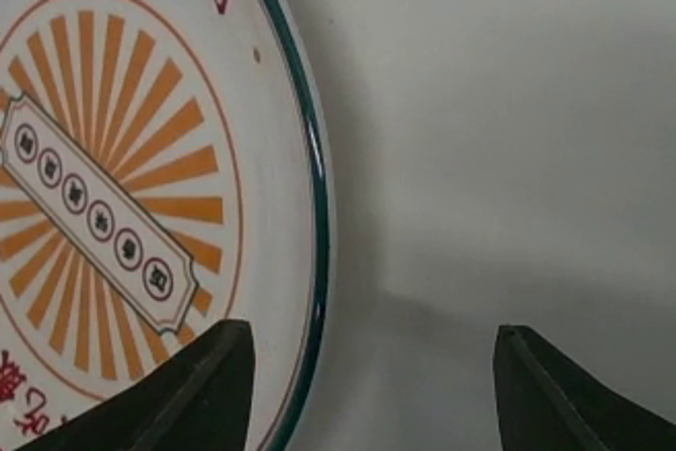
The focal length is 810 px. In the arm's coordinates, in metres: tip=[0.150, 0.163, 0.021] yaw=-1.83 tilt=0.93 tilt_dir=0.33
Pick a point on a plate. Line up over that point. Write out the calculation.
Plate: at (104, 171)
Where the gripper would land: (457, 306)
Offset right in the image ≈ -0.112 m
Offset up in the image ≈ 0.025 m
Image right, in the arm's axes = (cos(yaw), sin(yaw)) = (cos(-1.83), sin(-1.83)) = (-0.256, -0.967)
Image up, in the arm's axes = (-sin(yaw), cos(yaw)) = (0.967, -0.256)
Move = offset right × image right + offset up × image up = -0.112 × (-0.256, -0.967) + 0.025 × (0.967, -0.256) = (0.053, 0.102) m
Target = tip + move = (0.150, 0.163) + (0.053, 0.102) = (0.203, 0.265) m
Length of the move = √(0.053² + 0.102²) = 0.115 m
Lined up before moving (within 0.02 m)? 0.115 ≥ 0.02, so no
